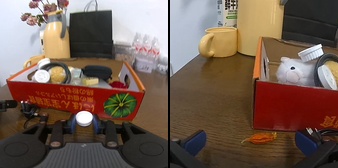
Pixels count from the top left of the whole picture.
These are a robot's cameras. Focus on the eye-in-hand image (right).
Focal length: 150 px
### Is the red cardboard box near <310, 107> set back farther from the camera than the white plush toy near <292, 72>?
No.

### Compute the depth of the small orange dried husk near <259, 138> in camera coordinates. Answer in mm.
157 millimeters.

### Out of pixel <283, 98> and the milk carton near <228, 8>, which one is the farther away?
The milk carton near <228, 8>.

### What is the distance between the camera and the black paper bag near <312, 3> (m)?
0.444 meters.

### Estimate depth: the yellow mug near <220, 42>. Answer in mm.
382 millimeters.

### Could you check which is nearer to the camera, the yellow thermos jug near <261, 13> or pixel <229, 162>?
Pixel <229, 162>.

